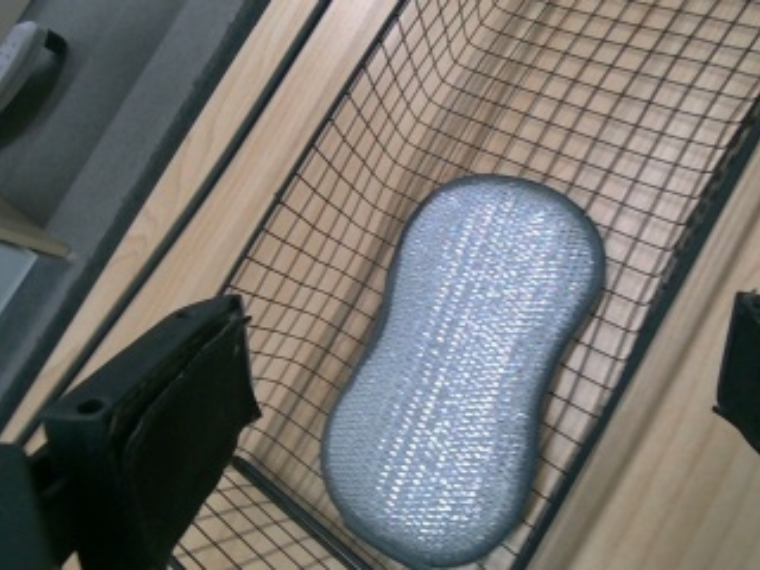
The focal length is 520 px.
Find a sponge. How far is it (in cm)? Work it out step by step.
Pixel: (464, 357)
Opposite edges: (375, 334), (542, 401)
Size in pixels = √((542 - 375)² + (401 - 334)²) = 180 px
True size ≈ 8.0 cm
Distance from the camera = focal length × true size / size in pixels = 520 × 8.0 / 180 = 23.1 cm
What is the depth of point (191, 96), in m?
1.323
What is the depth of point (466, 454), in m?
0.210
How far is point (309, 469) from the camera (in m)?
0.257
